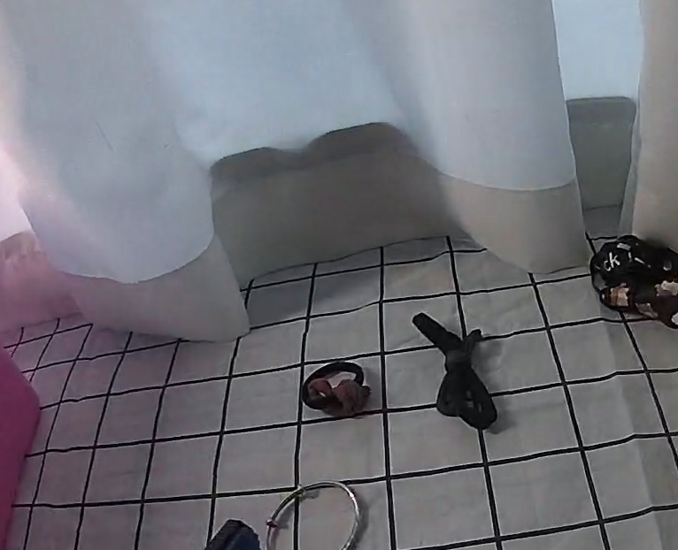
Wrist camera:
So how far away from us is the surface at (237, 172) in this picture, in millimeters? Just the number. 353
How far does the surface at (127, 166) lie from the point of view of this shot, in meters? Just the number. 0.269
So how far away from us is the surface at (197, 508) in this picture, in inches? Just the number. 10.3
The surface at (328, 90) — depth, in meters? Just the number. 0.320
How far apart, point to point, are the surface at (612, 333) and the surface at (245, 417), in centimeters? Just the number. 21.3
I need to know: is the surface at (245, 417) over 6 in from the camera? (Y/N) Y.
